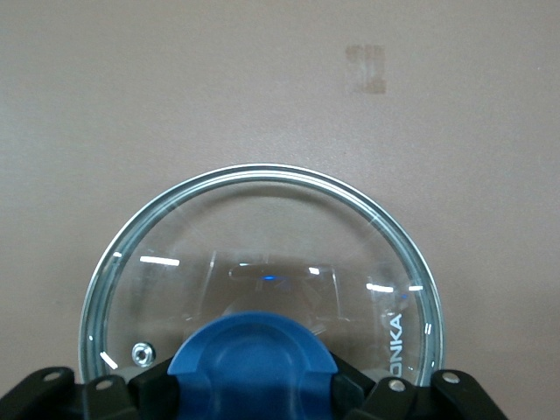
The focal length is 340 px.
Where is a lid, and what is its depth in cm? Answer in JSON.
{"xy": [283, 240], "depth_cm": 18.7}
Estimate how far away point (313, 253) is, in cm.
18.6
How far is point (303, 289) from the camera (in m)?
0.184
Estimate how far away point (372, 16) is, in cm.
19.7
